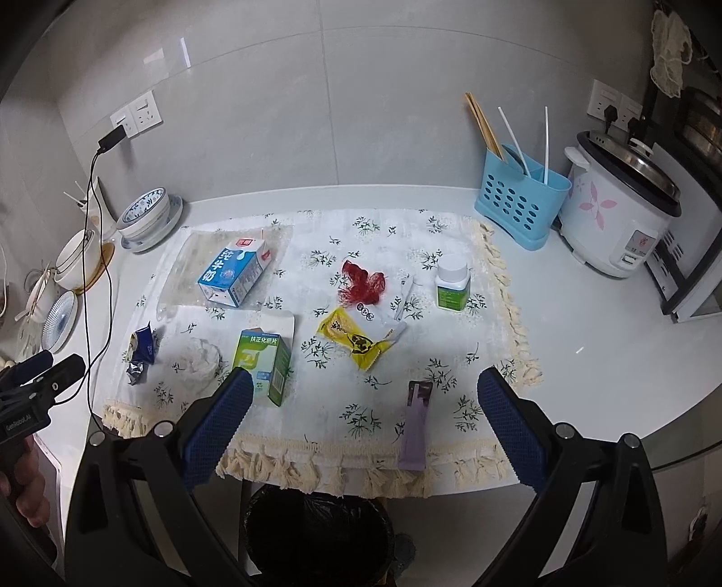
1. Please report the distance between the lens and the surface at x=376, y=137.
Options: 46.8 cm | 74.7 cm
46.8 cm
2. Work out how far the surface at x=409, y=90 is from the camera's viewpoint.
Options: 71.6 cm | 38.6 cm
38.6 cm
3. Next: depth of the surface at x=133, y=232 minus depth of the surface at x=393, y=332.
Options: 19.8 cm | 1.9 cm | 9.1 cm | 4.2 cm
9.1 cm
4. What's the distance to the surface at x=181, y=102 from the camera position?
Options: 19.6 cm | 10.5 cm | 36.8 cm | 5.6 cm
36.8 cm
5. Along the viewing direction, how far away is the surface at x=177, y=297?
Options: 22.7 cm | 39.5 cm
39.5 cm
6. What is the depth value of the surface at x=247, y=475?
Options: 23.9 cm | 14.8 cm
23.9 cm
